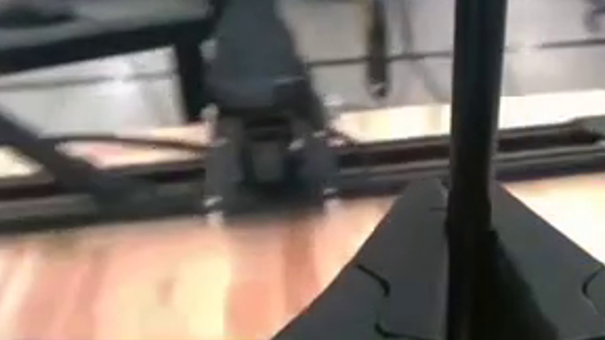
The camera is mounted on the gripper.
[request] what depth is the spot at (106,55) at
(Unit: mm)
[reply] It's about 964 mm away.
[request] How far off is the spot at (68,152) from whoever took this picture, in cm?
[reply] About 63.1 cm.
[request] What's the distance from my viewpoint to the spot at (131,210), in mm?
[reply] 651 mm, roughly.
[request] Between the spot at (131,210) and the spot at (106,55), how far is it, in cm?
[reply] I get 38.6 cm.
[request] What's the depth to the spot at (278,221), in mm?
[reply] 634 mm, roughly.
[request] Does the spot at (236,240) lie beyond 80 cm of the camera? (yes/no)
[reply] no
